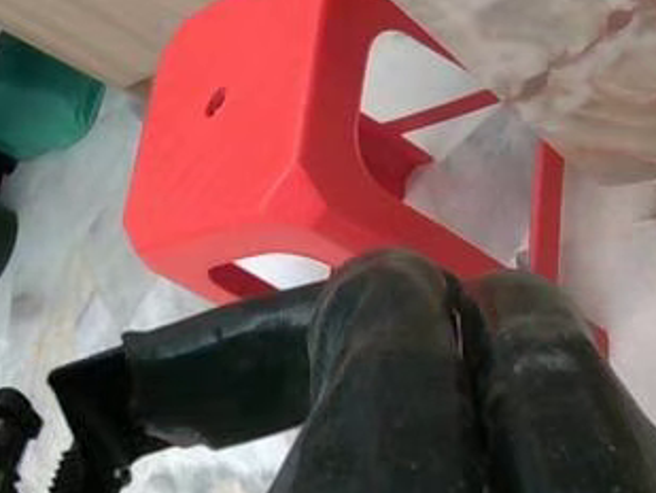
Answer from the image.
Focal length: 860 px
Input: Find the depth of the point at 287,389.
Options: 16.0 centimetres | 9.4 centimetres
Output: 16.0 centimetres
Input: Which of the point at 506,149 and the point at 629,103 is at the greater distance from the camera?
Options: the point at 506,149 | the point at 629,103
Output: the point at 506,149
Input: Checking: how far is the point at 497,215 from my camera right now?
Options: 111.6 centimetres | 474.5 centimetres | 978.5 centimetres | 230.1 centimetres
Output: 111.6 centimetres
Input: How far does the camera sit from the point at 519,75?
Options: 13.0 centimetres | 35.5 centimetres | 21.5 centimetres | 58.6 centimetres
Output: 58.6 centimetres
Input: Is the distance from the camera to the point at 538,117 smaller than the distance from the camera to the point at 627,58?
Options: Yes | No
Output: No
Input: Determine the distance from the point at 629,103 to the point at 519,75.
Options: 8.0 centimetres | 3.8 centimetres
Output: 8.0 centimetres
